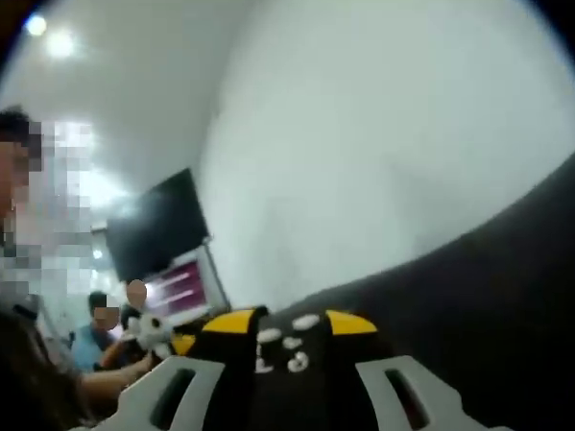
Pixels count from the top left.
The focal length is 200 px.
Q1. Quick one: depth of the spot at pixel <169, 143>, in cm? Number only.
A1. 170.4

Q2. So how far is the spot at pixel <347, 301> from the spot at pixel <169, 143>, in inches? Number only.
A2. 80.8

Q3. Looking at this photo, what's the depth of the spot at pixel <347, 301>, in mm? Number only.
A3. 450

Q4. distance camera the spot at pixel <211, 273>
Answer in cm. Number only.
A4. 246.8

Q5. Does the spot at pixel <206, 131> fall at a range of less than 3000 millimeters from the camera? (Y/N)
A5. Y

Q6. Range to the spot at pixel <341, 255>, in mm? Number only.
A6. 755

